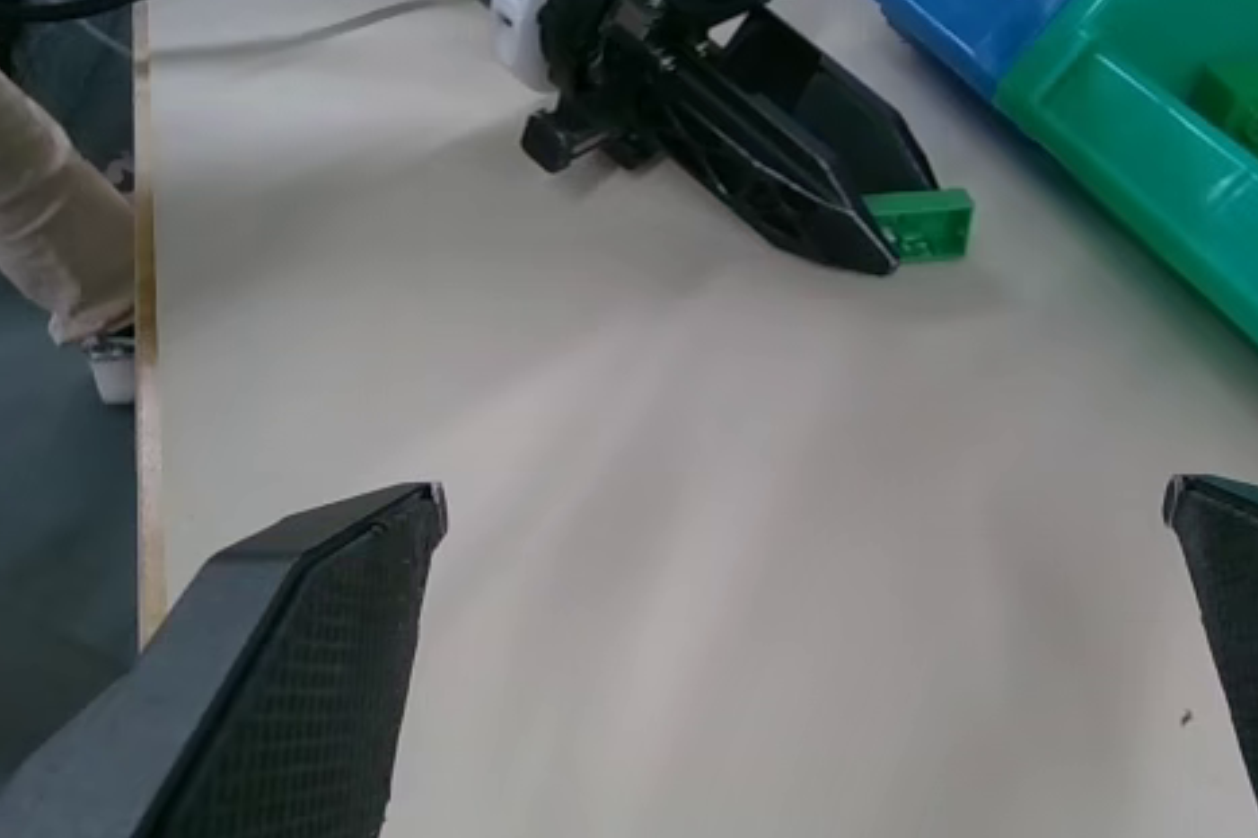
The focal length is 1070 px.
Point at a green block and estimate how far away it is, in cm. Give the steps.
Location: (925, 224)
Endpoints: (881, 229), (969, 223)
Apparent size = √((969 - 881)² + (229 - 223)²) = 88 px
Physical size ≈ 2.3 cm
Depth = focal length · physical size / apparent size = 1070 · 2.3 / 88 = 28.0 cm
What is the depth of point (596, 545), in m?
0.212
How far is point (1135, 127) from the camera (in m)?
0.244
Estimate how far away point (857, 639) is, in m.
0.197
